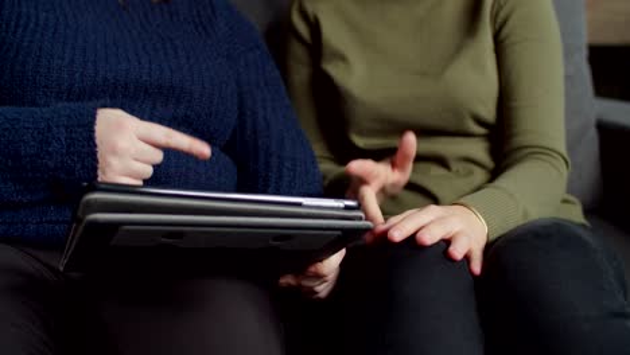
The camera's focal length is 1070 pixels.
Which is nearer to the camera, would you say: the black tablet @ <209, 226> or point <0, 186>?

The nearer one is the black tablet @ <209, 226>.

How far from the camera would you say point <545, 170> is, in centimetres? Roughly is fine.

About 125 centimetres.

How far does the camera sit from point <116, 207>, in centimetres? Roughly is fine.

85 centimetres.

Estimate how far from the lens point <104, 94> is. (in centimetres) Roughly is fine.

It's 119 centimetres away.

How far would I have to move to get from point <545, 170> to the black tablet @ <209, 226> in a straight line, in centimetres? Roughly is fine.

~52 centimetres

